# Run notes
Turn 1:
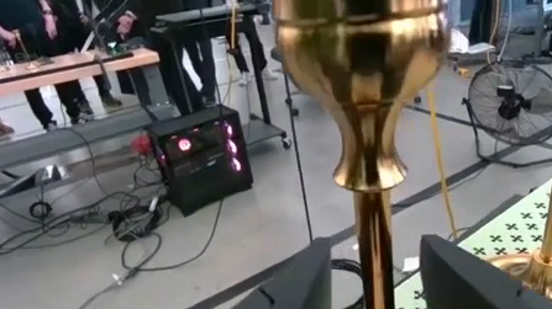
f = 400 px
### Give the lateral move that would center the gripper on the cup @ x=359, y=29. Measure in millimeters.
Left 6 mm

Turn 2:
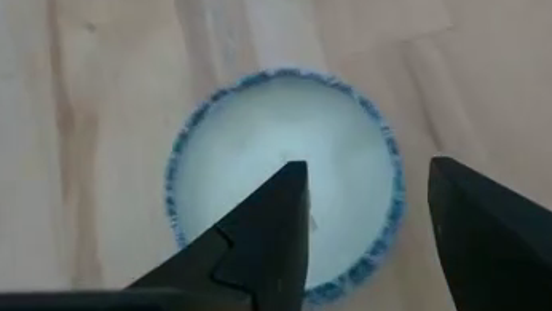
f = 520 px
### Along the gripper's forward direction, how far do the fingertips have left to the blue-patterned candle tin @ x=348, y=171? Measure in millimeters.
22 mm

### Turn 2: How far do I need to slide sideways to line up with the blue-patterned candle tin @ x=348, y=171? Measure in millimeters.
Left 2 mm

